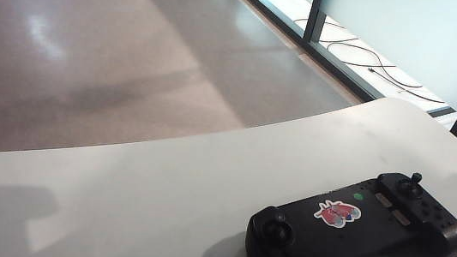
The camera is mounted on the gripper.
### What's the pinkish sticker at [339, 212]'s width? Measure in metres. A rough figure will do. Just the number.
0.04

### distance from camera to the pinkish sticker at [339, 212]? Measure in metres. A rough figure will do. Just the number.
0.39

